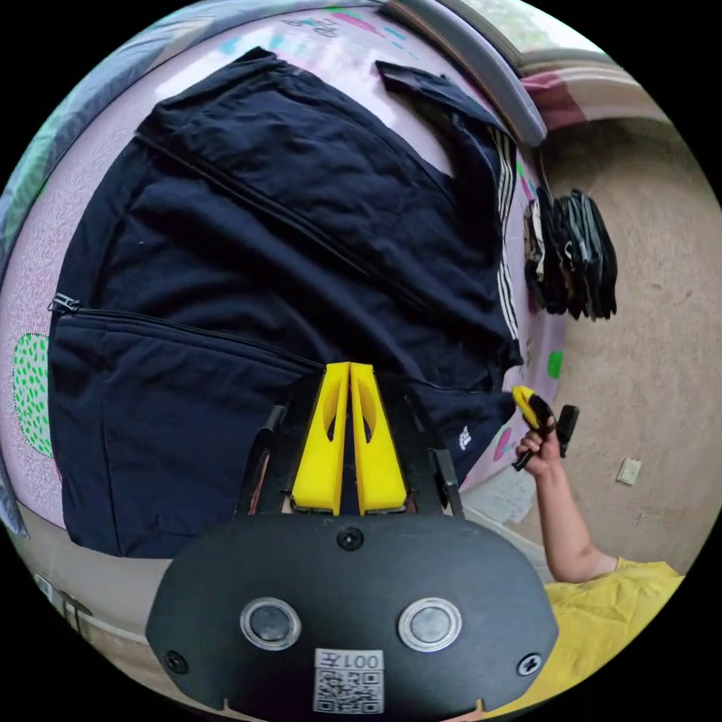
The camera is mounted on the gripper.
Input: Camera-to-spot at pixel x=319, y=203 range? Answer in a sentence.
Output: The spot at pixel x=319, y=203 appears at a camera distance of 19.2 centimetres.
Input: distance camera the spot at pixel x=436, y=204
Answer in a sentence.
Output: The spot at pixel x=436, y=204 lies at roughly 30.0 centimetres from the camera.
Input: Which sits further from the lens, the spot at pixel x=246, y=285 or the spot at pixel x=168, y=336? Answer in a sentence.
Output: Of the spot at pixel x=168, y=336 and the spot at pixel x=246, y=285, the one with the larger depth is the spot at pixel x=246, y=285.
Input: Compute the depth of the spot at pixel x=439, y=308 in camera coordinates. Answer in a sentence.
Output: The estimated depth of the spot at pixel x=439, y=308 from the camera is 30.6 centimetres.
